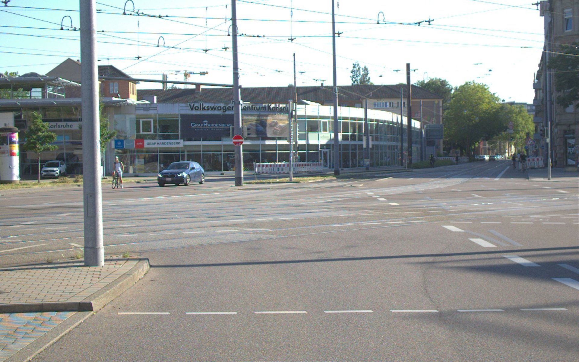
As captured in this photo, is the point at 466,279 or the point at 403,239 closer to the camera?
the point at 466,279

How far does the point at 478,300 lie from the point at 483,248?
6.61m

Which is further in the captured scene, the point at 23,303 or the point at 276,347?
the point at 23,303

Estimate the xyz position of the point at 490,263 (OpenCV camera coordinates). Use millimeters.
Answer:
(3088, 1309, 15746)

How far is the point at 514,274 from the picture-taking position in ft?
47.2

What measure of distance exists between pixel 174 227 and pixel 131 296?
37.2 feet

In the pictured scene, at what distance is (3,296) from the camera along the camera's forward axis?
10.7 meters

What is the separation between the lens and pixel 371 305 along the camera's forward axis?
11.1 m

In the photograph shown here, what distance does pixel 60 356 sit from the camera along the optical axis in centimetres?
810

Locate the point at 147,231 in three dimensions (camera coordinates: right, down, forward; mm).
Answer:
(-2979, 1141, 22053)

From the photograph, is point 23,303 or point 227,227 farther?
point 227,227

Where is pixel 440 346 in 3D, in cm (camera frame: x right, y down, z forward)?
(128, 141, 865)

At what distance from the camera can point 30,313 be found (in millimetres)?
10144

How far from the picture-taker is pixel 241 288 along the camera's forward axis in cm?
1252

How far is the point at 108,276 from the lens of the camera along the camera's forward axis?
495 inches

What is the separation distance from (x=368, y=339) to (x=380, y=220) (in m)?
15.5

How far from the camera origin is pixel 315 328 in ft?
31.7

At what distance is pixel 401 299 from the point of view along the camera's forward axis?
11.8 metres

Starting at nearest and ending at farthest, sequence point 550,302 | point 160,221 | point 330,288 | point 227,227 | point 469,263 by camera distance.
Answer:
point 550,302, point 330,288, point 469,263, point 227,227, point 160,221

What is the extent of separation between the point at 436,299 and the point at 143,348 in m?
4.42

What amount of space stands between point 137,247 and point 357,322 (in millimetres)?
8682

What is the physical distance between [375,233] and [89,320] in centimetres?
1141

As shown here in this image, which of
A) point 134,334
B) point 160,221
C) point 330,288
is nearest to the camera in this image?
point 134,334
